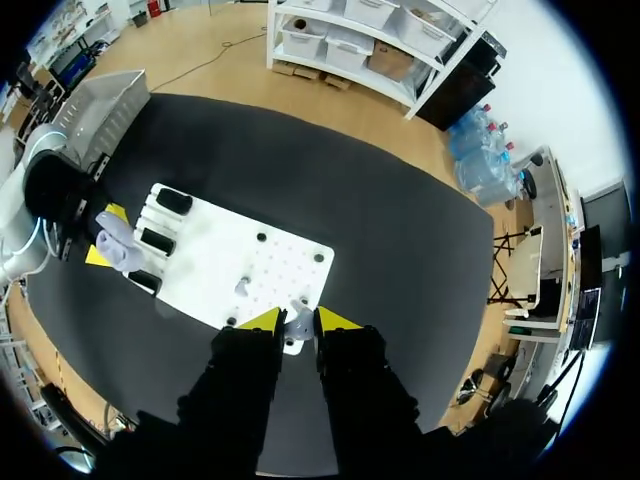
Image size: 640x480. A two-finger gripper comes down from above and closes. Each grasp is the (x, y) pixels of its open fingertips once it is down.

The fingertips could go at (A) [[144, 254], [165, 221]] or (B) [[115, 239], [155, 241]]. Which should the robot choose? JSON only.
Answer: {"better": "A", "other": "finger_hits_object"}

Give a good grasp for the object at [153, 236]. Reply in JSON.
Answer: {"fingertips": [[156, 256], [167, 228]]}

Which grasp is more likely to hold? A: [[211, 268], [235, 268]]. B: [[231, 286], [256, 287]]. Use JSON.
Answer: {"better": "B", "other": "misses"}

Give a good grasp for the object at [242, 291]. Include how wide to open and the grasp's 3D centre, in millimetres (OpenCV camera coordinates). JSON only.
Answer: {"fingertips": [[230, 285], [257, 285]], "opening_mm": 36, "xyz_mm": [-80, 66, 255]}

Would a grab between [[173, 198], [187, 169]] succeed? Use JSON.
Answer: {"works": false, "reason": "finger_hits_object"}

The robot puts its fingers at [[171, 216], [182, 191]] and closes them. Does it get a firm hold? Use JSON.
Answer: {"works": true}

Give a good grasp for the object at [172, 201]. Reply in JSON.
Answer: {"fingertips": [[172, 220], [185, 189]]}

